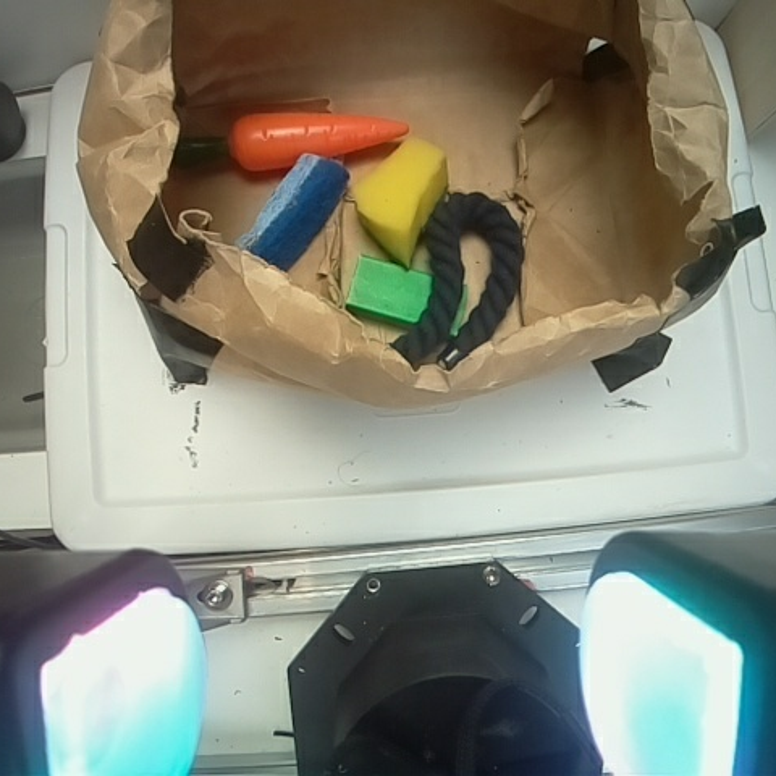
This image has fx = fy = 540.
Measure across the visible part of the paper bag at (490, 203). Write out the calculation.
Real size ≈ 23.5 cm
Edges: (89, 203), (729, 203)
Size in the image = 729 − 89 = 640 px
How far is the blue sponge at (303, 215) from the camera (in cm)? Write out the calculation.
Real size ≈ 3.0 cm
Edges: (274, 194), (321, 228)
Size in the image = √((321 − 274)² + (228 − 194)²) = 58 px
Depth = focal length × real size ÷ size in the image = 540 × 3.0 ÷ 58 = 27.9 cm
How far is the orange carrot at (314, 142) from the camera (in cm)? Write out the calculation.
Real size ≈ 8.2 cm
Edges: (228, 142), (382, 142)
Size in the image = 382 − 228 = 154 px
Depth = focal length × real size ÷ size in the image = 540 × 8.2 ÷ 154 = 28.8 cm
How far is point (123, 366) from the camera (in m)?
0.298
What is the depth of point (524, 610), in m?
0.267
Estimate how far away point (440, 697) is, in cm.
20.5
